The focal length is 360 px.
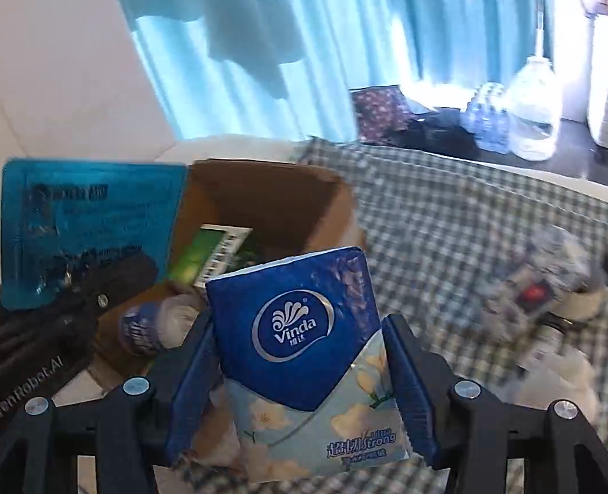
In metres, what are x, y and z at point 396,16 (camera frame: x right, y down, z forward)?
(0.541, -1.325, 1.695)

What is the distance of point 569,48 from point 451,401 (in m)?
2.08

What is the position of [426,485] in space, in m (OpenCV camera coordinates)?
(0.105, 0.208, 0.244)

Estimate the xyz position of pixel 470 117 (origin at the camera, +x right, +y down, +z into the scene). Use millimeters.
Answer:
(775, -589, 1438)

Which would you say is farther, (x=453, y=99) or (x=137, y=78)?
(x=453, y=99)

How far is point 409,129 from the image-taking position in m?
1.59

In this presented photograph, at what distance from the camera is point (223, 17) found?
829mm

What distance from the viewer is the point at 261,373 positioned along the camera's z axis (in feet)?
0.33

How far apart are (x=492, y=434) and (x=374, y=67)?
1958mm

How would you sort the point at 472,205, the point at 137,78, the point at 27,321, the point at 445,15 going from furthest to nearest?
the point at 445,15
the point at 137,78
the point at 472,205
the point at 27,321

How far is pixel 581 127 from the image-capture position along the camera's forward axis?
141.1cm

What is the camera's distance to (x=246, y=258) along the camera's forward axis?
15.96 inches

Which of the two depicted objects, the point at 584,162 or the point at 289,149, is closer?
the point at 289,149

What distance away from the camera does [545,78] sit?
1.11m

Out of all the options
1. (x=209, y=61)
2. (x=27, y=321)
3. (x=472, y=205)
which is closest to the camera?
(x=27, y=321)

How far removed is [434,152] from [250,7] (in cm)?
102.1

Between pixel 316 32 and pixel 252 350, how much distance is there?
1361mm

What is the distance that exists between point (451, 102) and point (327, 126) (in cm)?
89.1

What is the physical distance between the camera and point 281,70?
1.04 m

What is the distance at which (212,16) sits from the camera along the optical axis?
80.7 centimetres

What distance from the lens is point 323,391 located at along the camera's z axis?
0.10 meters

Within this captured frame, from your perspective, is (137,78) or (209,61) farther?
(209,61)

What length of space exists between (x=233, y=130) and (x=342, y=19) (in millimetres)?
880
